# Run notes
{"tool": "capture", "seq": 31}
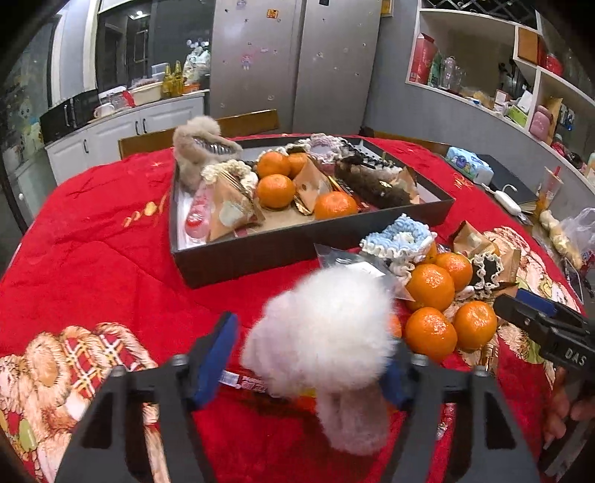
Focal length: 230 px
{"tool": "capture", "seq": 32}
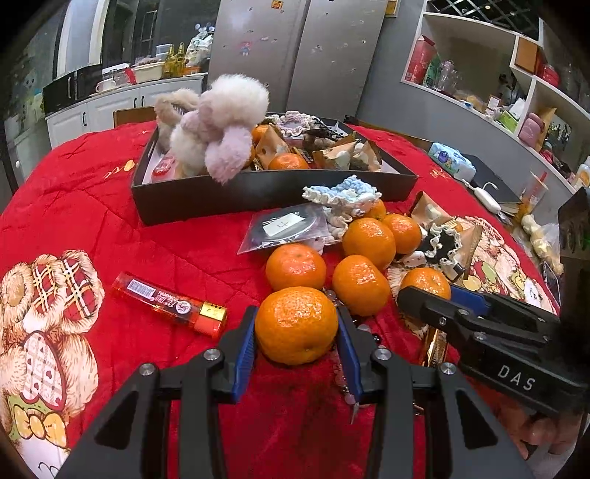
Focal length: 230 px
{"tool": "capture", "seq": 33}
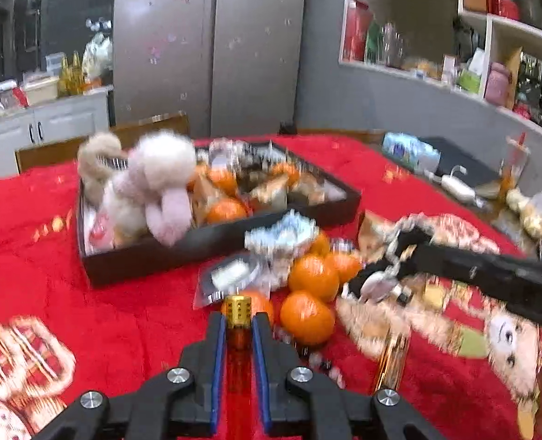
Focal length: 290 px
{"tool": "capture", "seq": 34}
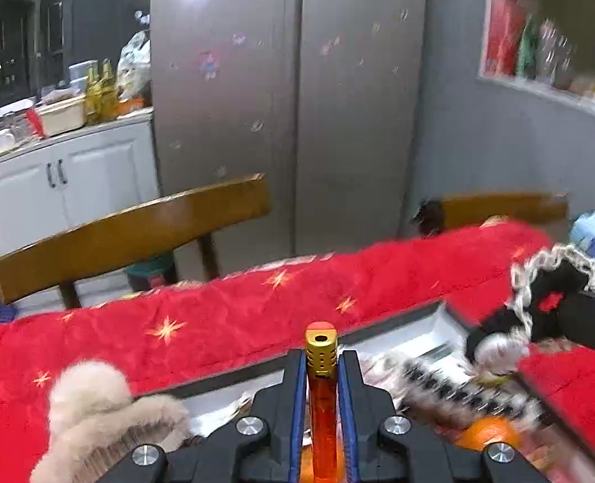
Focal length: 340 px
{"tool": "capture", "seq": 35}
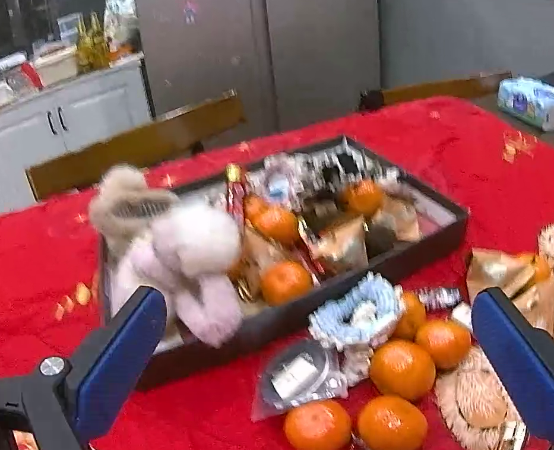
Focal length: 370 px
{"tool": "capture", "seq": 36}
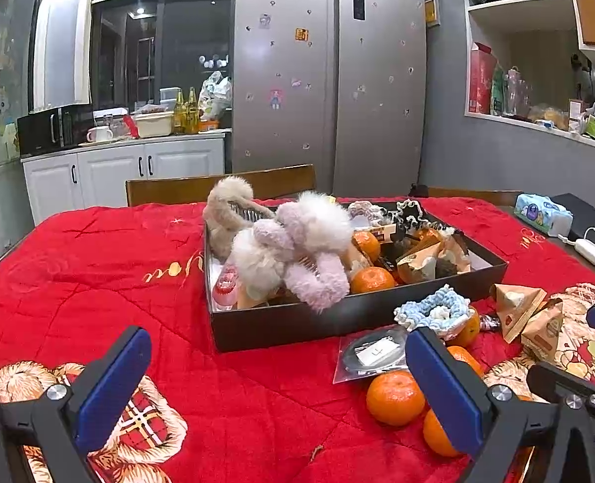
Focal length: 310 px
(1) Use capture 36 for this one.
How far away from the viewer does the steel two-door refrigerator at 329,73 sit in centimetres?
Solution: about 112.2 cm
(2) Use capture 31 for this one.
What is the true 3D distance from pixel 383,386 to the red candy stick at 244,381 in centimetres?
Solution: about 7.3 cm
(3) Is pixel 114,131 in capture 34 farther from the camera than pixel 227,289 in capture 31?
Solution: yep
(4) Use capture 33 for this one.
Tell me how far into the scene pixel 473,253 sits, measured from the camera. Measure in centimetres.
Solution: about 12.8 cm
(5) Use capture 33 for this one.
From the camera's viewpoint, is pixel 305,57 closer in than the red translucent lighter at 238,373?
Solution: nope
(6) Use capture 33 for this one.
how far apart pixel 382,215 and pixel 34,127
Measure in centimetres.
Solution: about 168.0 cm
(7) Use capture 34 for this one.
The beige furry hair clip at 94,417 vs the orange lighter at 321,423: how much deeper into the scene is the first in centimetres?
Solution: about 2.7 cm
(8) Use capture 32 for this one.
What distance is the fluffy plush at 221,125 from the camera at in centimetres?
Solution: about 14.3 cm
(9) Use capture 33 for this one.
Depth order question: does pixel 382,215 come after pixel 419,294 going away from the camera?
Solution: yep
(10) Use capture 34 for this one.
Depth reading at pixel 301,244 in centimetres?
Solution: about 124.7 cm
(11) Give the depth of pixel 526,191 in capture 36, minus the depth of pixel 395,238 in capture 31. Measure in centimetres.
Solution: 66.3 cm
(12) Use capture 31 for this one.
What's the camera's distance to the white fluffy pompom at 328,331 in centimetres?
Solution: about 7.4 cm
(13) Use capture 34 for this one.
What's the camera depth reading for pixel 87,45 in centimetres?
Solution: about 123.1 cm
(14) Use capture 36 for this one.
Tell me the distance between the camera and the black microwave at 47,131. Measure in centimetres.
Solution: about 119.5 cm
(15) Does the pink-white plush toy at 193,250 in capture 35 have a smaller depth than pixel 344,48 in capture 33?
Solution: yep
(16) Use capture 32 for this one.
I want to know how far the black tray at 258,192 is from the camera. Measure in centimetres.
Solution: about 18.3 cm
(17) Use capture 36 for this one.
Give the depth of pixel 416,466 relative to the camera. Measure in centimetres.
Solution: about 13.0 cm
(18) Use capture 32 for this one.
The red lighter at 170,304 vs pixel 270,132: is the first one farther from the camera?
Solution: nope
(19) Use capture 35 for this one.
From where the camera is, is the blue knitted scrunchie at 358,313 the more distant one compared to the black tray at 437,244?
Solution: nope
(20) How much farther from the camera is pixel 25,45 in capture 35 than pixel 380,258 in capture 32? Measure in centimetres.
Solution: 129.5 cm
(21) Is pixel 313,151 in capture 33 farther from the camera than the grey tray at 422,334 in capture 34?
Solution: yep
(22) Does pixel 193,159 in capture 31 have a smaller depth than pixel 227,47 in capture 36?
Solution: yep
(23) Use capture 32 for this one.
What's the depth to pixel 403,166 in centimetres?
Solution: about 26.6 cm
